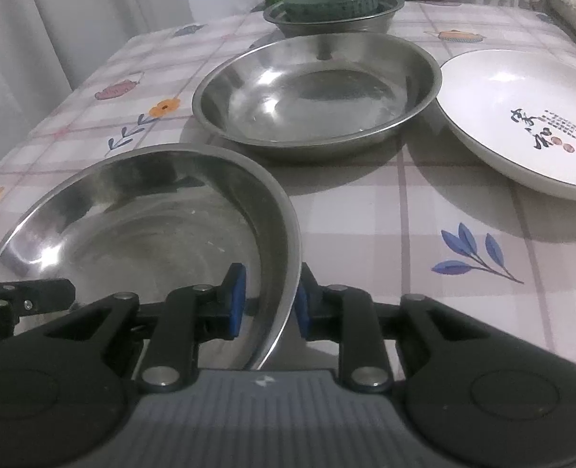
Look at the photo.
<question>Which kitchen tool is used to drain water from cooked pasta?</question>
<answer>A colander</answer>
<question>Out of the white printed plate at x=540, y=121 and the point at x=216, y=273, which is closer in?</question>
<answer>point at x=216, y=273</answer>
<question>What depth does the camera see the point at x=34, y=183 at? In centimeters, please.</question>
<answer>28.9</answer>
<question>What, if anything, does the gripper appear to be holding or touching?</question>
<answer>It appears to have the rim of a metal bowl between its blue-tipped jaws.</answer>
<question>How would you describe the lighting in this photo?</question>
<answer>The scene is lit well enough to see clearly, with soft bright reflections on the shiny metal.</answer>
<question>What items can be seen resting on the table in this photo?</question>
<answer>Metal bowls, a white patterned plate and something green</answer>
